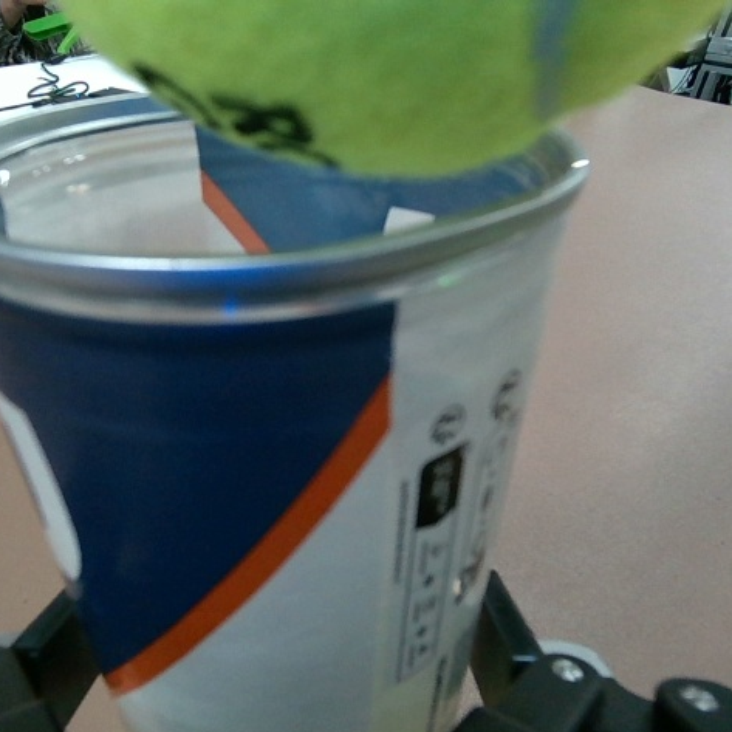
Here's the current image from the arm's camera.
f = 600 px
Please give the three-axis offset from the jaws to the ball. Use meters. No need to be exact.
To get to the ball: 0.01 m to the right, 0.11 m up and 0.08 m back.
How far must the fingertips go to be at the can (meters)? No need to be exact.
The fingertips are 0.09 m from the can.
